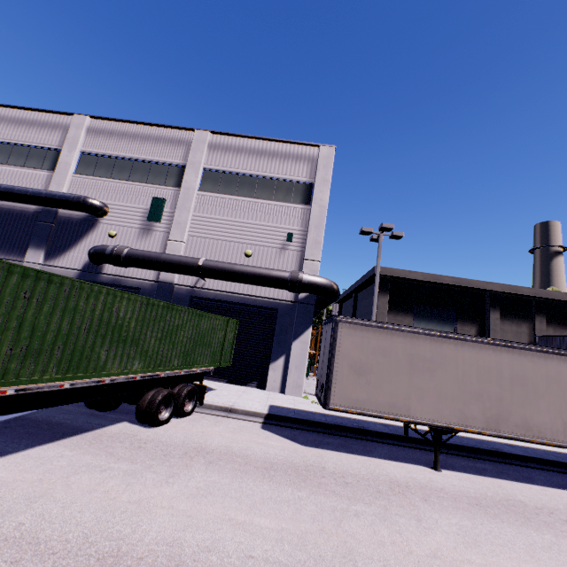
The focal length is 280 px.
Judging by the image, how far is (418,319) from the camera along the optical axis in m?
26.1

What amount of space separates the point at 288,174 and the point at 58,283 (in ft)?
47.7

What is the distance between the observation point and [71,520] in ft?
13.7

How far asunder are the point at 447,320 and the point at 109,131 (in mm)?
30474

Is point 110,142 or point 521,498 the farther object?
point 110,142

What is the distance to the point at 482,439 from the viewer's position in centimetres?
1172

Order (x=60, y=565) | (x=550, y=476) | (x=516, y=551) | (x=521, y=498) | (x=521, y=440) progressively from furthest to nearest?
1. (x=550, y=476)
2. (x=521, y=440)
3. (x=521, y=498)
4. (x=516, y=551)
5. (x=60, y=565)

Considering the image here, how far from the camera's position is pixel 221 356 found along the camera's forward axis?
12.4 meters

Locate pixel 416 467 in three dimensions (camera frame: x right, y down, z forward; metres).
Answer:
(3.91, 5.40, 8.32)

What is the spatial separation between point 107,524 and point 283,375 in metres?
11.4

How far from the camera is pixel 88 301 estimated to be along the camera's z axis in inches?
249

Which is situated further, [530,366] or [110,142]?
[110,142]

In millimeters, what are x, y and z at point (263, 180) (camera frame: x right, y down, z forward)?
(-1241, -6428, 17656)

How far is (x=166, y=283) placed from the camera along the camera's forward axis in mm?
16031

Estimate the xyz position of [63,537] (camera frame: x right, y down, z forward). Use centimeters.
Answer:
(-298, 344, 384)

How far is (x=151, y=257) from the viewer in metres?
15.0

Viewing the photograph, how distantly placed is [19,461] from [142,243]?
43.1 feet

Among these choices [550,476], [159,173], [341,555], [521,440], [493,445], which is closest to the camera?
[341,555]

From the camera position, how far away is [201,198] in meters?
17.3

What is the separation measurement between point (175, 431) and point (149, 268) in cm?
955

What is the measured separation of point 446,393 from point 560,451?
8239 mm

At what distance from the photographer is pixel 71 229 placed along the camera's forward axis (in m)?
17.0
